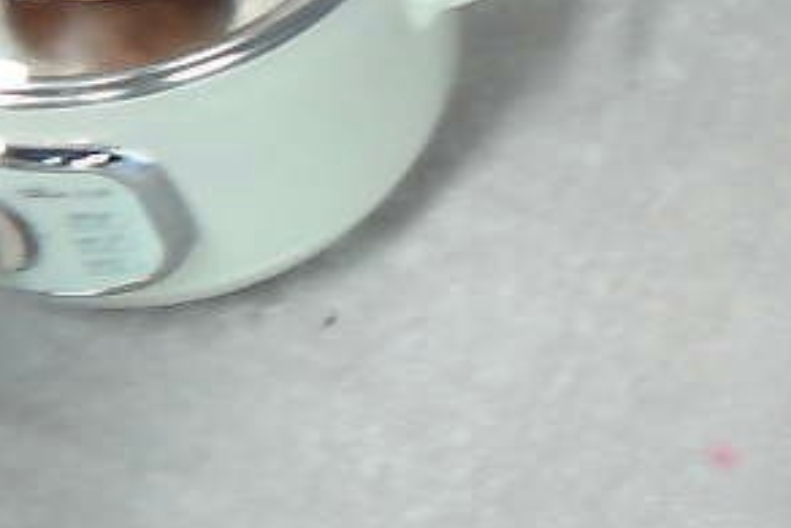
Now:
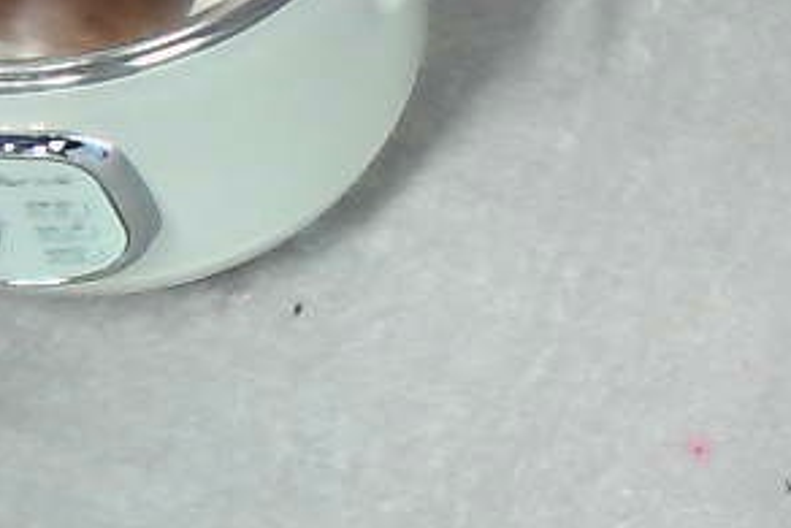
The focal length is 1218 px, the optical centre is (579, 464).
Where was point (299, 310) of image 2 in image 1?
[330, 321]
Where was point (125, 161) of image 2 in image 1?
[164, 174]
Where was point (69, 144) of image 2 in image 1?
[110, 158]
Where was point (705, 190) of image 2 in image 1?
[731, 202]
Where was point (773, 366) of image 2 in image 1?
out of view
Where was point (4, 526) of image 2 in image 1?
out of view
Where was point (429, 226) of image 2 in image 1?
[458, 238]
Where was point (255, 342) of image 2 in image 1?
[288, 352]
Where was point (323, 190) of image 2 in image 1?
[354, 203]
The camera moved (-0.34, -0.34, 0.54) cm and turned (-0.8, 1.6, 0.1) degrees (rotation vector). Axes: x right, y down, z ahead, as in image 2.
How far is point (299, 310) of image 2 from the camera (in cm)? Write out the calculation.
In image 1: (330, 321)
Lens distortion: small
Without the rotation = (330, 321) rotated by (0.8, -1.6, -0.1) degrees = (294, 303)
Disparity in y = 303 - 310 = -7 px, too small to triangulate
Depth ≈ 46.4 cm
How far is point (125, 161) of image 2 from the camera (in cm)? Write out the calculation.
In image 1: (164, 174)
Lens distortion: small
Without the rotation = (164, 174) rotated by (0.8, -1.6, -0.1) degrees = (124, 154)
Disparity in y = 154 - 161 = -7 px, too small to triangulate
Depth ≈ 36.2 cm
